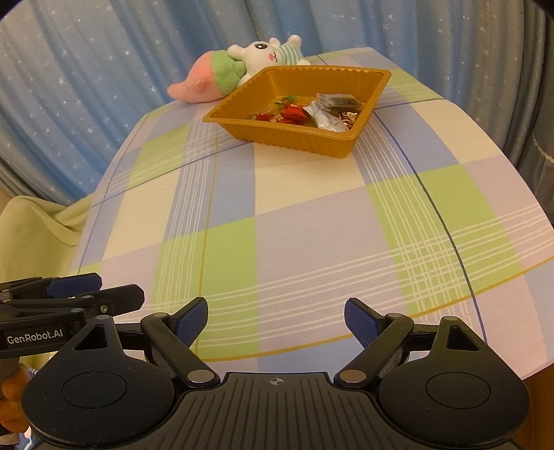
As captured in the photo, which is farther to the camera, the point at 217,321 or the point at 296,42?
the point at 296,42

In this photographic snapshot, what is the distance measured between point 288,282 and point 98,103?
100.7 cm

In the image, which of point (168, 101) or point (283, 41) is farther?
point (168, 101)

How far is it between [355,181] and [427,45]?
0.826 m

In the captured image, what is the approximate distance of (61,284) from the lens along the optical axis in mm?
170

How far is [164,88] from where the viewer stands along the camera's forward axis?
2.438 ft

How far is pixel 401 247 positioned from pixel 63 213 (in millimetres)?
1462

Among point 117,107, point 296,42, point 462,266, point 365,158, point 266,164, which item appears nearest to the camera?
point 462,266

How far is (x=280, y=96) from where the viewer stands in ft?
1.644

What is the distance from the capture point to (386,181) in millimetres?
308

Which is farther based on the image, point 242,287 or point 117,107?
point 117,107

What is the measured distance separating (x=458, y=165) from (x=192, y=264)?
0.389 metres

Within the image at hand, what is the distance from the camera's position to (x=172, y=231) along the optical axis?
0.372 metres

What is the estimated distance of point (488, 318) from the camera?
180 mm

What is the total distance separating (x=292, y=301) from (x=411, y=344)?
18.3 centimetres

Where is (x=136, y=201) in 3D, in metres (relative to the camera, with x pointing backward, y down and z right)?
(-0.454, -0.076, -0.273)

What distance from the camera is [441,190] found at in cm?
27.5

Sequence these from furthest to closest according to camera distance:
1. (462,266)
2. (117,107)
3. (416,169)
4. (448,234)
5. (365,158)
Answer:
(117,107) > (365,158) > (416,169) > (448,234) > (462,266)

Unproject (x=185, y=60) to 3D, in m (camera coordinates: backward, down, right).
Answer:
(-0.690, -0.610, -0.310)

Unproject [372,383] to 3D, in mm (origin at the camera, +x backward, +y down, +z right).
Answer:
(-56, 37, 25)

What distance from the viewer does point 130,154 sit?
0.592 m

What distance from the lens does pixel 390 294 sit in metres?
0.232

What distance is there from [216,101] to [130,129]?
51.0cm
